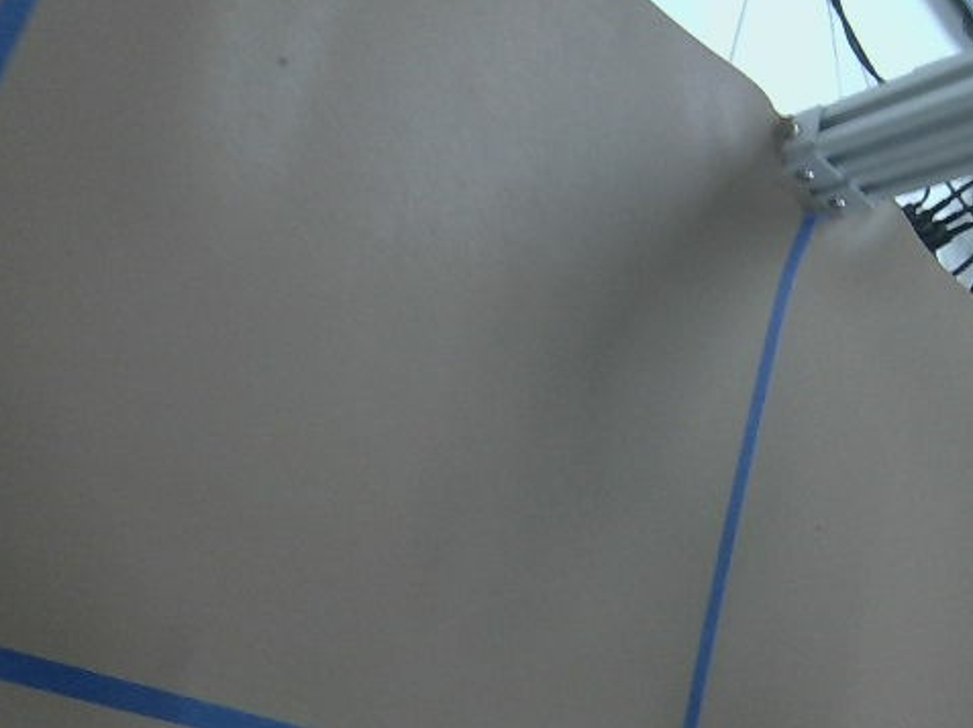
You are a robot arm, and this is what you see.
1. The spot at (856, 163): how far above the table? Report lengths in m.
0.039m.
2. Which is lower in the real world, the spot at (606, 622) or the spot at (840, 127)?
The spot at (606, 622).
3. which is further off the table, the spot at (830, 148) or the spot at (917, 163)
The spot at (917, 163).
